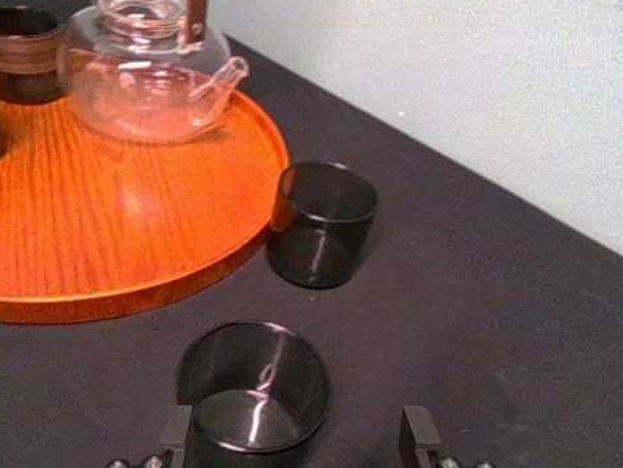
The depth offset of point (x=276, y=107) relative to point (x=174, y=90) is 12.7 cm.
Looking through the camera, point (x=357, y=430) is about 26.5 cm away.
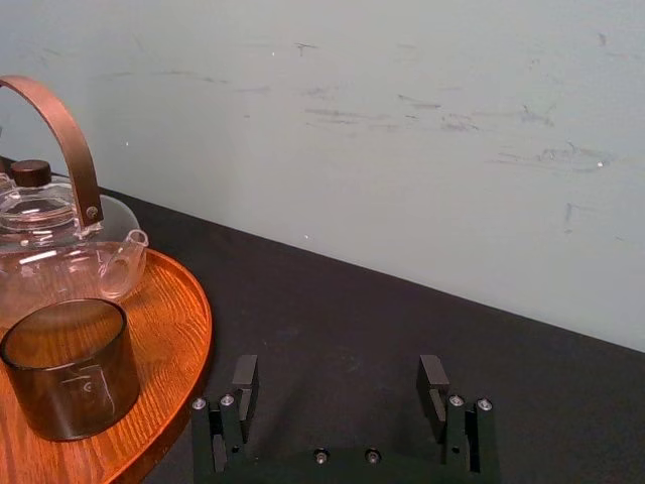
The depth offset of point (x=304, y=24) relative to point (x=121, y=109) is -15.0 cm.
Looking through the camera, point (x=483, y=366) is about 32.2 cm away.
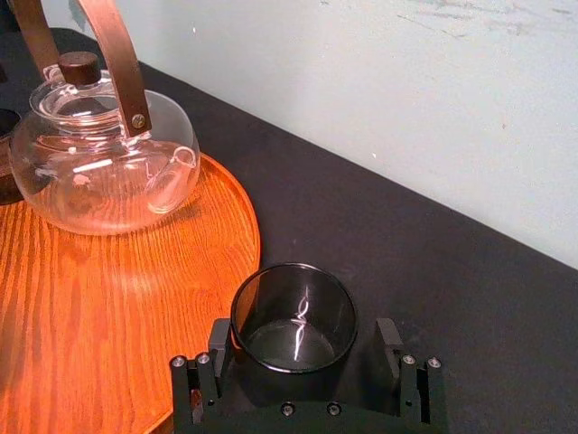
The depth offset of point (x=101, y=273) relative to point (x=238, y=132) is -16.6 cm.
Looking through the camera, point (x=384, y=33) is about 30.3 cm away.
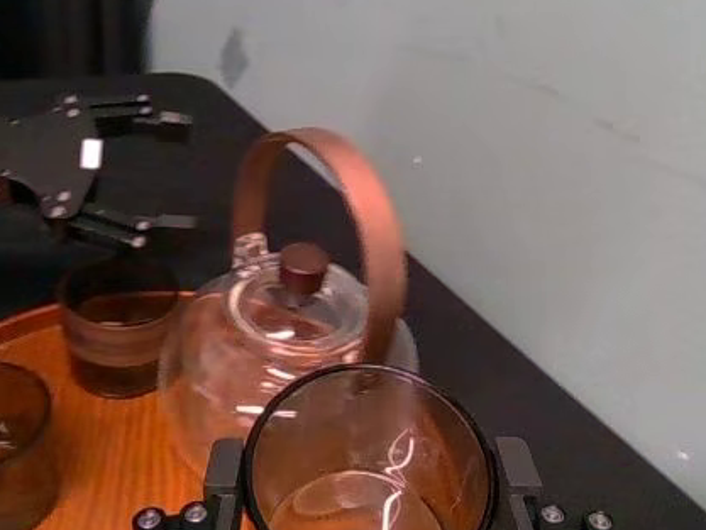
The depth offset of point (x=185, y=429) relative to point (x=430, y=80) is -19.0 cm.
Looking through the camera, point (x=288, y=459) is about 19.4 cm away.
